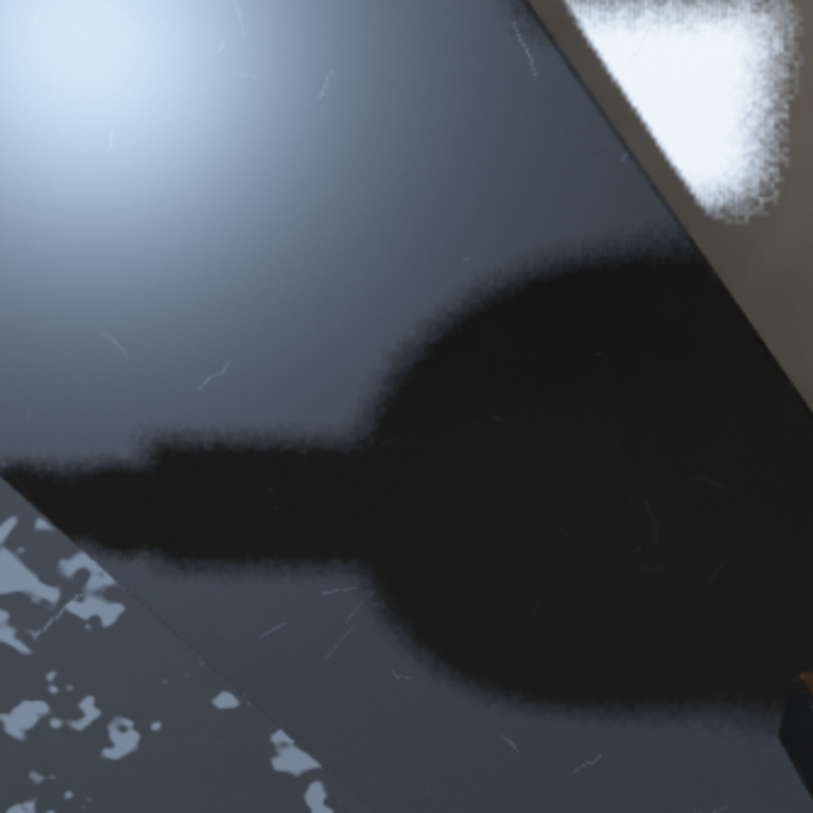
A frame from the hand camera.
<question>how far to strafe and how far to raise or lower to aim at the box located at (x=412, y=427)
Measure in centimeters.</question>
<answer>Shift it 0.9 cm to the right and 1.7 cm up.</answer>
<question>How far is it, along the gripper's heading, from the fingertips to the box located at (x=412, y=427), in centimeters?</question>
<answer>Something like 4.7 cm.</answer>
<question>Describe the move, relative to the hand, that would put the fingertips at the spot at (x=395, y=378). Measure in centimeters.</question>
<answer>0.6 cm to the right, 2.5 cm up and 4.7 cm forward in the hand's frame.</answer>
